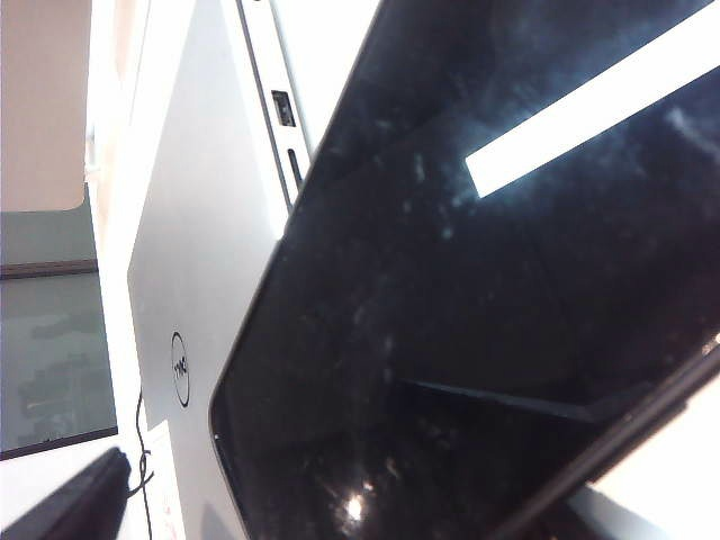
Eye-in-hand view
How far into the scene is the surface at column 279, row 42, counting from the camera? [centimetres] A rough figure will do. 18cm
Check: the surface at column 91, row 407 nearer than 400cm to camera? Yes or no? yes
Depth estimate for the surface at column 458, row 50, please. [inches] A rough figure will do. 3in
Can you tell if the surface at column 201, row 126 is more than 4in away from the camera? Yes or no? yes
